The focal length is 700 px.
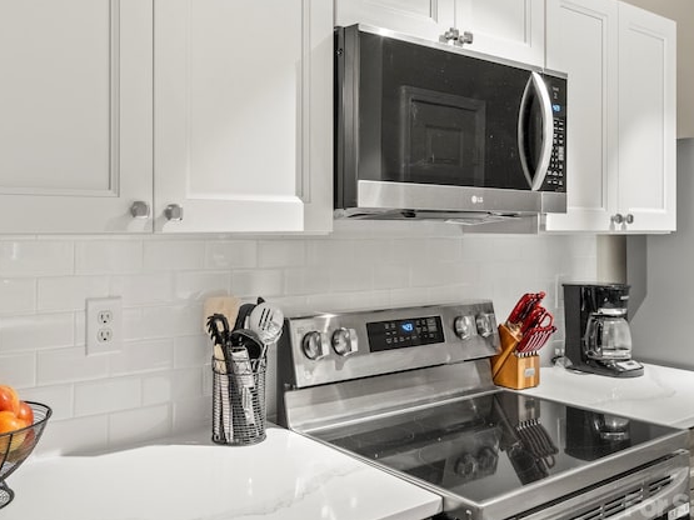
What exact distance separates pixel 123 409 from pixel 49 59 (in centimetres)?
80

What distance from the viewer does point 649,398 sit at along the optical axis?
2.08 m

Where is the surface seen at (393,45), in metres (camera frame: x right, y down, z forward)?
(0.10, -0.46, 1.51)

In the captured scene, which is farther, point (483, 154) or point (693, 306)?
point (693, 306)

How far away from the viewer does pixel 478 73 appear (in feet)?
5.45

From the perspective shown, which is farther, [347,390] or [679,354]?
[679,354]

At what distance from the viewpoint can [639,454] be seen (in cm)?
160

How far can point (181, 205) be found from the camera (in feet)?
4.28

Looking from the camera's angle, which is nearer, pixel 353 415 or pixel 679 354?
pixel 353 415

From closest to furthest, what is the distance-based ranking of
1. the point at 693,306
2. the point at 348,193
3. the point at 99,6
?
the point at 99,6, the point at 348,193, the point at 693,306

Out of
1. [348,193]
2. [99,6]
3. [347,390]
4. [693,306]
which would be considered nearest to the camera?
[99,6]

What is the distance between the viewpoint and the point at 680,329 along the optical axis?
102 inches

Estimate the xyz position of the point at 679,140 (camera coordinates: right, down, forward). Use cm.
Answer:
(123, -44, 258)

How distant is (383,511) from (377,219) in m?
0.88

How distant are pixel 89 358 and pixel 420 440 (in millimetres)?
796

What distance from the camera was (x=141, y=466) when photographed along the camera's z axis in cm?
145

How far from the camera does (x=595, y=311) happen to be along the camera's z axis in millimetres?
2414

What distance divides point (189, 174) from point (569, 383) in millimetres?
1495

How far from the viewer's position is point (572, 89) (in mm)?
2064

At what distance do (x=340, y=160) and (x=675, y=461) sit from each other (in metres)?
1.11

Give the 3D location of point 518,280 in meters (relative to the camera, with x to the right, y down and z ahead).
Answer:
(0.59, 0.07, 2.41)

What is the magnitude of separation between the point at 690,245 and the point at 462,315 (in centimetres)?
103

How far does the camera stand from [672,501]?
167 centimetres
